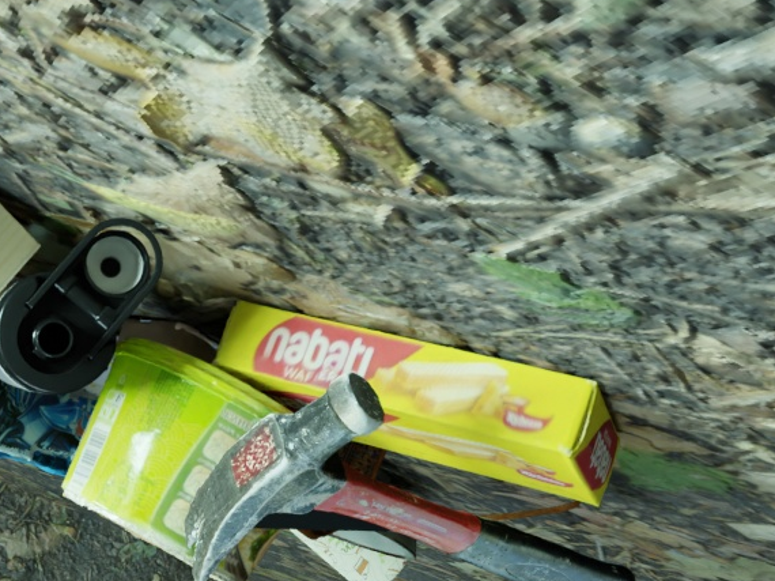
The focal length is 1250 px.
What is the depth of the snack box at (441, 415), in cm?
66.0
